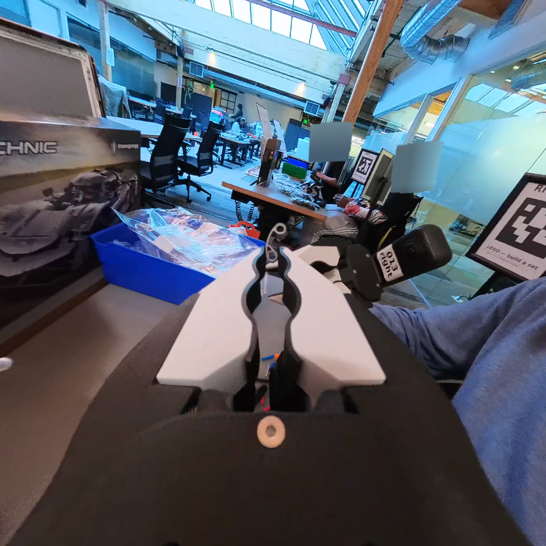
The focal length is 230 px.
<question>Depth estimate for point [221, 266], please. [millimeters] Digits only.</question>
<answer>425</answer>
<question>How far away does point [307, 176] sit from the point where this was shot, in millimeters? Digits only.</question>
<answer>2857</answer>
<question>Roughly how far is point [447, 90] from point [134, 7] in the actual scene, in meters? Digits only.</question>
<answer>6.480</answer>
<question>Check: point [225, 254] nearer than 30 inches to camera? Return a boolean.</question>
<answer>true</answer>
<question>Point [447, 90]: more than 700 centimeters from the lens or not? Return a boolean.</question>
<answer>false</answer>
